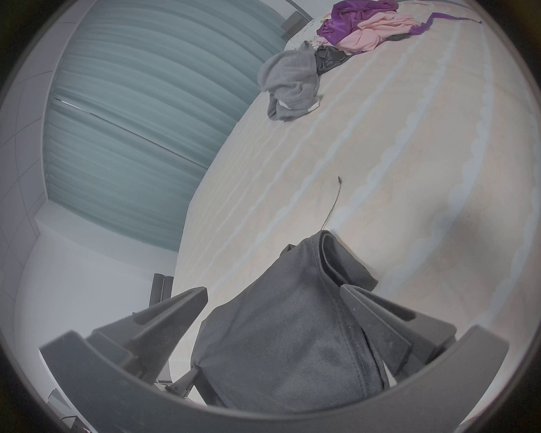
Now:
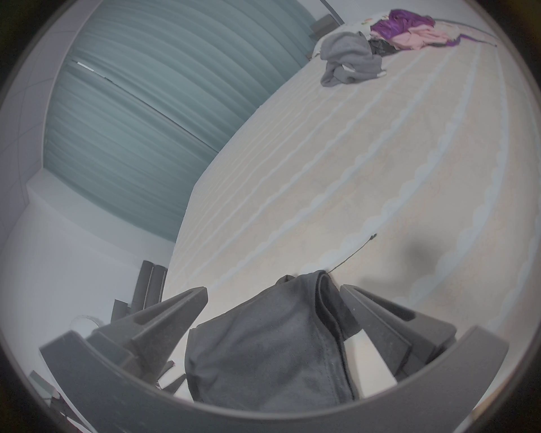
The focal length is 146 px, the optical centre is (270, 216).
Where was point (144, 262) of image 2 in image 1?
[156, 275]
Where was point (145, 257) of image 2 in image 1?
[156, 270]
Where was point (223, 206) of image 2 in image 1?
[199, 243]
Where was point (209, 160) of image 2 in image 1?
[201, 176]
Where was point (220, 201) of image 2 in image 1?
[198, 236]
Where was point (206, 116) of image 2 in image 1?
[190, 136]
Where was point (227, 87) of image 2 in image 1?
[205, 105]
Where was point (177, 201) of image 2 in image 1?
[178, 216]
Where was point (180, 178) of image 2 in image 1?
[177, 195]
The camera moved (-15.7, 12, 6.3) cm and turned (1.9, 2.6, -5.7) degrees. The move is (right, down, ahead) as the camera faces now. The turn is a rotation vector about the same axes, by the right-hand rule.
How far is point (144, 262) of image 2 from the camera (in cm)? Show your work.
Match in image 1: (156, 275)
Lens distortion: too large to triangulate
Depth by eye: about 157.2 cm
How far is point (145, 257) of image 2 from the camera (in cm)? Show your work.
Match in image 1: (156, 270)
Lens distortion: too large to triangulate
Depth by eye: about 161.3 cm
